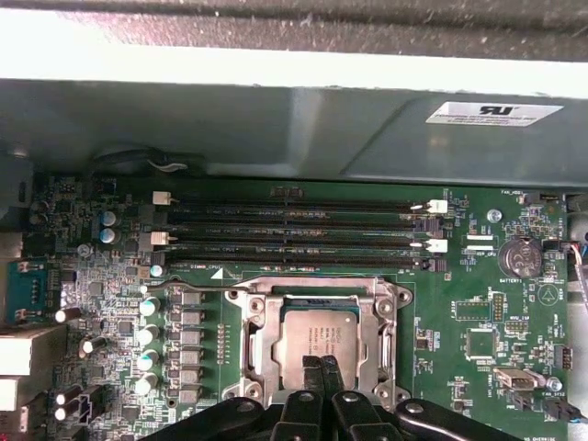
depth at the coin battery at (523, 256): 201 mm
the coin battery at (523, 256) to the cpu cover at (372, 317) straight line: 92 mm
Euclidean the spot at (115, 214)–the spot at (326, 333): 130 mm
straight-line distance the spot at (257, 298) to the spot at (5, 264): 130 mm
the spot at (5, 264) distance from viewpoint: 183 mm
camera-to-cpu cover at (372, 317) distance: 194 mm
